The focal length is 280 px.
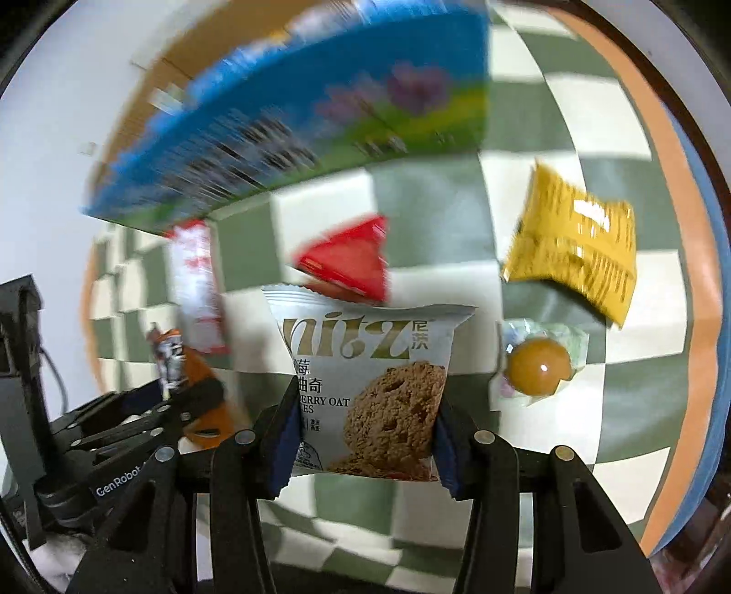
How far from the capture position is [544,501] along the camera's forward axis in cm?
5.1

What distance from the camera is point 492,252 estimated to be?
6.10 inches

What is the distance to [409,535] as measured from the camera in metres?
0.189

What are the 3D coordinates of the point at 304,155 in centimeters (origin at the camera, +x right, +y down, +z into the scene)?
(-4.1, -10.3, 16.6)

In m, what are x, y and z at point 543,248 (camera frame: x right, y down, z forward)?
(0.106, -0.036, 0.141)

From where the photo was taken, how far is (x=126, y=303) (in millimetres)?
293

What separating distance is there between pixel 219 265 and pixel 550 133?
0.284 meters

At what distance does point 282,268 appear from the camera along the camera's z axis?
0.202m

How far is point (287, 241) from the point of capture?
7.82 inches

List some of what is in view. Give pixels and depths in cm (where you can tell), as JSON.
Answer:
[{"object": "panda packet", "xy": [183, 366]}, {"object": "clear-wrapped round amber sweet", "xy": [539, 366]}, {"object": "red packet", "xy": [352, 261], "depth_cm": 17.0}, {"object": "yellow packet", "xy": [576, 247], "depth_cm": 12.9}, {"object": "silver oat cookie packet", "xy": [370, 389], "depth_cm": 9.3}]

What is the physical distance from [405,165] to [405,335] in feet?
0.420

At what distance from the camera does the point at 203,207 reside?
0.216 metres

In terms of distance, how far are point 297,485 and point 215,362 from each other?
0.141 metres

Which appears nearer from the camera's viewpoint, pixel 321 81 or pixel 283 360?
pixel 321 81

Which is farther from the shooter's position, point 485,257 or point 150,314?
point 150,314

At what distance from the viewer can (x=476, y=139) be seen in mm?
148

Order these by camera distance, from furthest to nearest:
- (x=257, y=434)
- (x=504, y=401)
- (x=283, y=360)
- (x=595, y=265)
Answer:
(x=283, y=360)
(x=504, y=401)
(x=595, y=265)
(x=257, y=434)

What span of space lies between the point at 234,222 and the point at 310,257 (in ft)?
0.340
